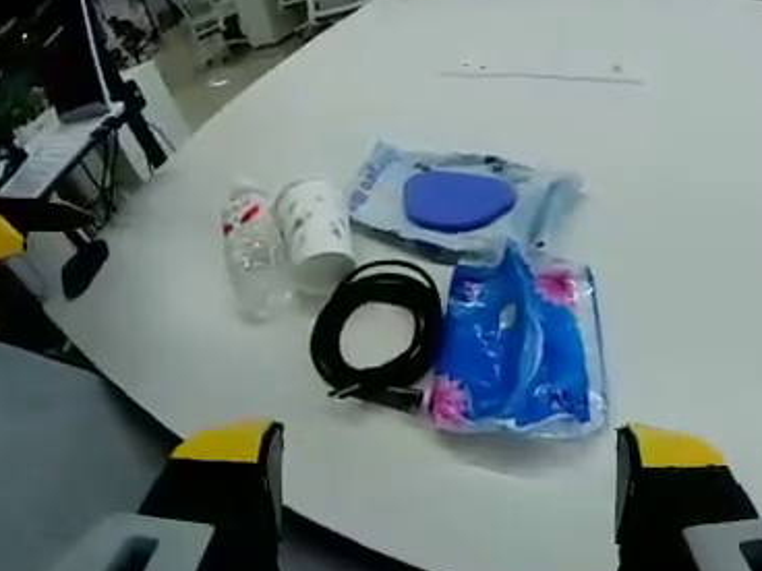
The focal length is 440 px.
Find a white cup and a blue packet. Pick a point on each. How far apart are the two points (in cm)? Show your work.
White cup: pixel (311, 205), depth ≈ 35.0 cm
Blue packet: pixel (518, 367), depth ≈ 24.7 cm
Difference across the image ≈ 18.5 cm
Depth difference = 35.0 - 24.7 = 10.3 cm
Distance = √(difference across the image² + depth difference²) = √(18.5² + 10.3²) = 21.2 cm
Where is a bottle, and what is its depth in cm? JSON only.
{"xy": [251, 243], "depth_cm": 35.4}
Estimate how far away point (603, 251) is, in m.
0.332
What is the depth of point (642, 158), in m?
0.404
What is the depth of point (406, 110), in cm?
56.7
